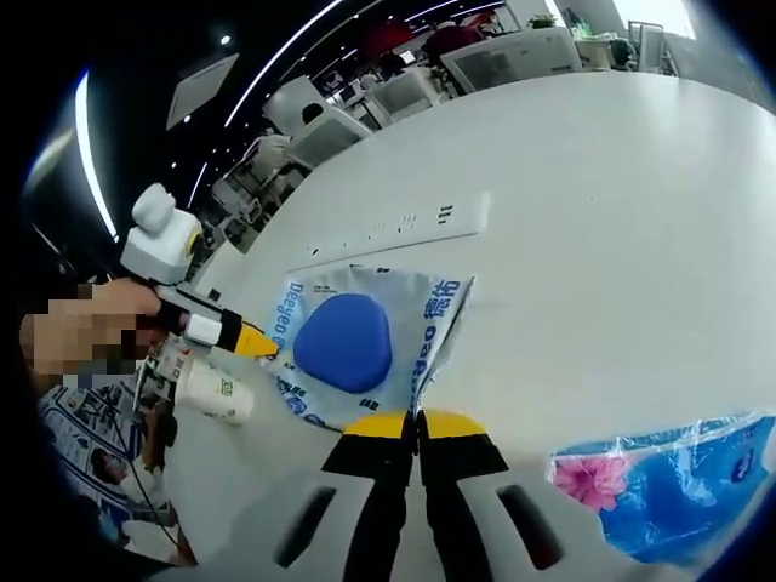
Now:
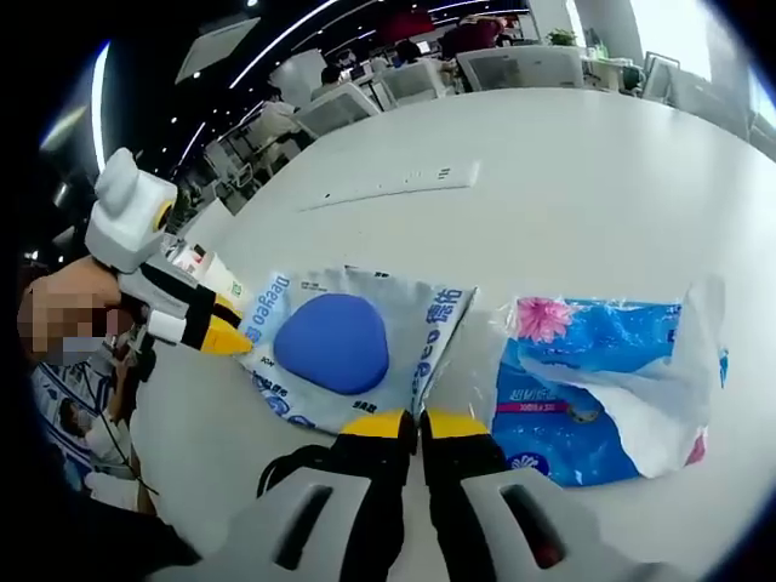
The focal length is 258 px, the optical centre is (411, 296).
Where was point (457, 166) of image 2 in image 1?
[462, 202]
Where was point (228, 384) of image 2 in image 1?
[240, 481]
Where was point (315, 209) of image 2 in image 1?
[305, 268]
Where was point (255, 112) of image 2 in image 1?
[255, 146]
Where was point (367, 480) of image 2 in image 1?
on the gripper
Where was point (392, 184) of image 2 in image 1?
[384, 234]
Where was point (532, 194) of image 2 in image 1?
[568, 238]
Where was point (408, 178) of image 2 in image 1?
[402, 224]
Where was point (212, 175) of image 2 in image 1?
[223, 213]
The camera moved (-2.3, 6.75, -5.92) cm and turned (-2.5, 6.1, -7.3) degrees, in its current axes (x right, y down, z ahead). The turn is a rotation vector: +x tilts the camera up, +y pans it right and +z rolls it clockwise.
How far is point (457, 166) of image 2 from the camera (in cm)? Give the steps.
Same point in image 1: (462, 202)
Lens distortion: too large to triangulate
Depth by eye ≈ 30.1 cm
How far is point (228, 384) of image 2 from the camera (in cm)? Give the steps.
Same point in image 1: (240, 481)
Lens distortion: too large to triangulate
Depth by eye ≈ 22.1 cm
